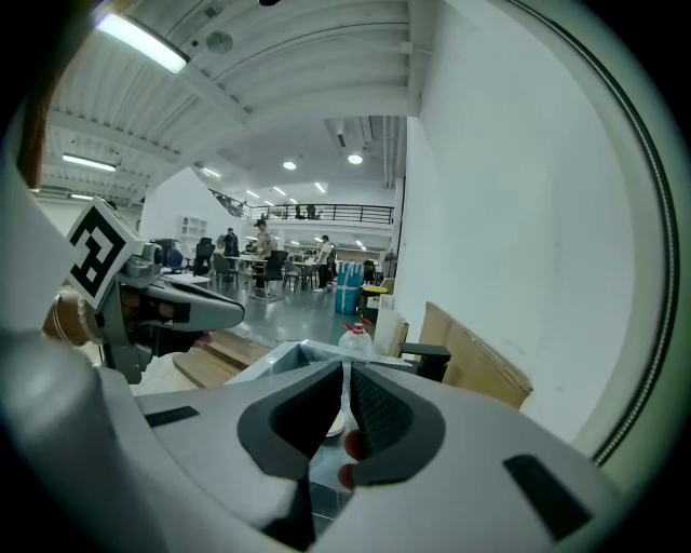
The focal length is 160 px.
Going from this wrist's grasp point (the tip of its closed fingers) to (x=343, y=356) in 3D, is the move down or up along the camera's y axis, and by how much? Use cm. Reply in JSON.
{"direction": "down", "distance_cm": 21.9}

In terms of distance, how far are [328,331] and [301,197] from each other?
6.354 metres

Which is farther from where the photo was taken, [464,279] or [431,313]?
[431,313]

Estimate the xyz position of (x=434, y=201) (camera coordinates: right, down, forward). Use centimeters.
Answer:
(52.9, -47.0, 83.4)

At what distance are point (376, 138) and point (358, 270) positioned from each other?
16.847ft

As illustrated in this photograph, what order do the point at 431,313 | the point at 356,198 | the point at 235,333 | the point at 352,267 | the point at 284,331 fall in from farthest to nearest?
the point at 356,198, the point at 352,267, the point at 284,331, the point at 235,333, the point at 431,313

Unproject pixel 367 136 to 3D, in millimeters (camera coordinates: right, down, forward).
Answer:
(767, -4891, 4415)

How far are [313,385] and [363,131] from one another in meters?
6.479

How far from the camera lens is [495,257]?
0.924 ft

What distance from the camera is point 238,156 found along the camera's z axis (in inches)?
171.99

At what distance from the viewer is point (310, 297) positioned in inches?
152.70

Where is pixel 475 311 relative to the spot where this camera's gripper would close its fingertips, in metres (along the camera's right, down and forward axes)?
(0.326, 0.022, 0.225)

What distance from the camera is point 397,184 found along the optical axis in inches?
244.86

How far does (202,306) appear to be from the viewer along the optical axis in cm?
12.4

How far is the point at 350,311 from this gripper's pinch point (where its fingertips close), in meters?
2.972

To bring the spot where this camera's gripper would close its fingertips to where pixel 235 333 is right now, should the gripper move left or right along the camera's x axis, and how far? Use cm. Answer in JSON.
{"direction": "left", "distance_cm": 132.7}

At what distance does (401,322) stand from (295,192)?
23.323 feet

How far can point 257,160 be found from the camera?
4.819m

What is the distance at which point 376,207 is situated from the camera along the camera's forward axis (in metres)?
6.710

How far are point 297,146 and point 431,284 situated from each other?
20.801 ft

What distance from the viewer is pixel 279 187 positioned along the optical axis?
6120mm

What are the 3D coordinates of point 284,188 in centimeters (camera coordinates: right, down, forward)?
(-259.3, -396.8, 619.0)

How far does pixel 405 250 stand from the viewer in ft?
6.596

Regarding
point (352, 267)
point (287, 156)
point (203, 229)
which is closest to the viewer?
point (352, 267)

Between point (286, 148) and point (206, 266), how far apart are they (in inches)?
183.62

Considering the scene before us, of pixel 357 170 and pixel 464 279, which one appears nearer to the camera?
pixel 464 279

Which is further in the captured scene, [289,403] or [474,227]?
[474,227]
